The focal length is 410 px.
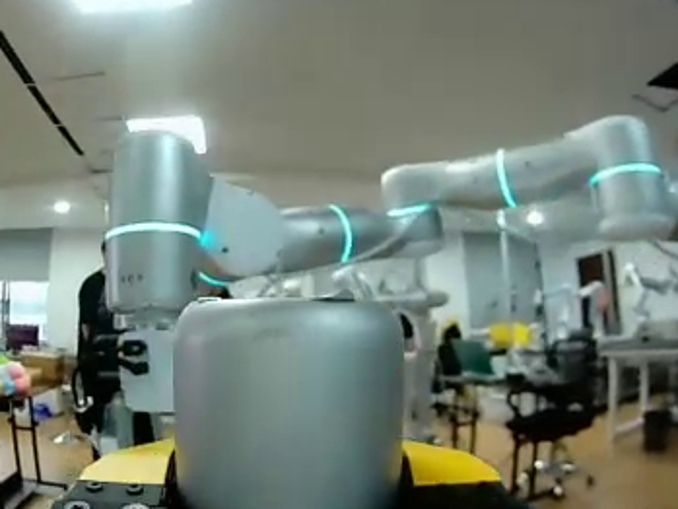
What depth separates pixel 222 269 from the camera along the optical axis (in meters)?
0.438

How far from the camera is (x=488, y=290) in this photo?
17.974ft

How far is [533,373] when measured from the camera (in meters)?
1.949

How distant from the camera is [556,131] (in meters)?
3.279

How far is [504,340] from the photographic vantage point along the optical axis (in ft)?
14.732

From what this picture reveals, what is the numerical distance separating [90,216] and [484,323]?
526.5 centimetres

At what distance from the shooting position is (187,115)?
9.207 ft

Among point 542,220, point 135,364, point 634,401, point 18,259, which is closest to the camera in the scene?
point 135,364

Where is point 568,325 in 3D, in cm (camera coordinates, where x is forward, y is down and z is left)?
(449.8, 84.1, -286.3)

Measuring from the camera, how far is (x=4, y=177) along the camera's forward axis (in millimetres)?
3112

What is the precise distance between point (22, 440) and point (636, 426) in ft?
17.254

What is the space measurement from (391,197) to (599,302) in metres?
5.136

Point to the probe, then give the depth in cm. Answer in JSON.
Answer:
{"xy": [288, 432], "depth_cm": 6.9}

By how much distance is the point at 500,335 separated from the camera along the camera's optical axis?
4541 millimetres

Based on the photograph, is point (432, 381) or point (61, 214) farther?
point (61, 214)

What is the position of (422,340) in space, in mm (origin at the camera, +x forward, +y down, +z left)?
(2236, 478, -471)

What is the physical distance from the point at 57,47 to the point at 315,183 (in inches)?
116.92

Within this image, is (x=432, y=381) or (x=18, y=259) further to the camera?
(x=18, y=259)
